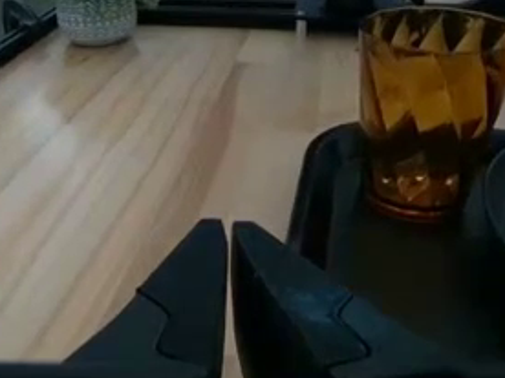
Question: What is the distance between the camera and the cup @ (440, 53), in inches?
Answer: Around 12.3 inches.

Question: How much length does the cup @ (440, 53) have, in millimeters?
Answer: Around 132 millimeters.

